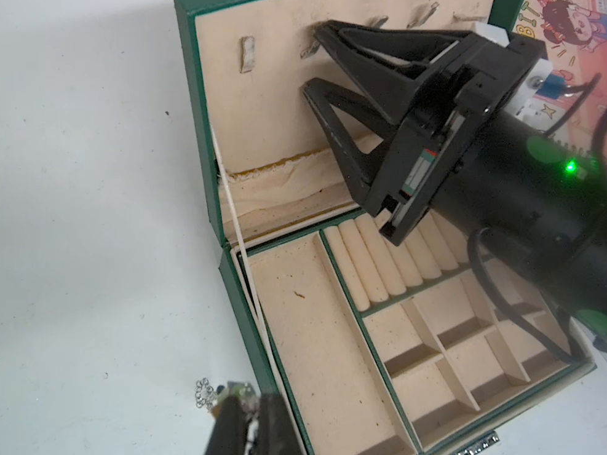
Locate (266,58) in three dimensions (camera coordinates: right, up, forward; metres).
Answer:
(-0.021, 0.089, 0.223)

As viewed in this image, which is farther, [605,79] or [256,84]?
[605,79]

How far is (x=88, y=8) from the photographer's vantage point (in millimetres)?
398

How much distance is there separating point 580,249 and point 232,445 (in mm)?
151

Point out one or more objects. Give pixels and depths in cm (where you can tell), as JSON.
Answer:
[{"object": "box", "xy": [201, 123], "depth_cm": 22.2}, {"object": "chain", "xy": [206, 390]}]

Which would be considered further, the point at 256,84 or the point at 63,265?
the point at 63,265

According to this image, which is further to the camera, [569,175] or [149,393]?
[149,393]

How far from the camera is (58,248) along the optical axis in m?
0.323

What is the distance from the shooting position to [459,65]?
7.70 inches

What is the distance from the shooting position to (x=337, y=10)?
0.228m

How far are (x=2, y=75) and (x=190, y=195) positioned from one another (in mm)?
214

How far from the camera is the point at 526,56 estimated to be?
20.2 cm

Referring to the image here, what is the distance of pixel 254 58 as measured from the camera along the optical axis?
0.719 feet

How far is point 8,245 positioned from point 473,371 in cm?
36.7

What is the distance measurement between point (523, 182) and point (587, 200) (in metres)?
0.022

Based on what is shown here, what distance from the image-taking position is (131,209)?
1.144 ft

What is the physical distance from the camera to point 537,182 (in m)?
0.181

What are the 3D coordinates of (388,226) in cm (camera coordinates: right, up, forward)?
(4.3, 0.2, 22.8)
